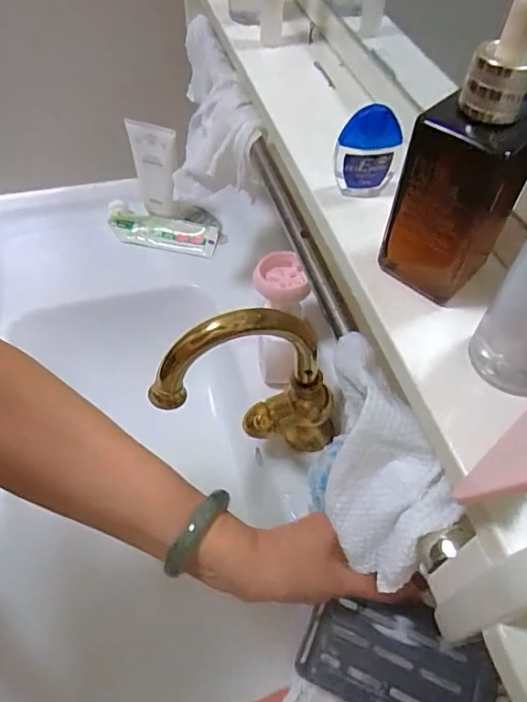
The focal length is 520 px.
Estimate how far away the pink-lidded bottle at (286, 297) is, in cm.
62.3
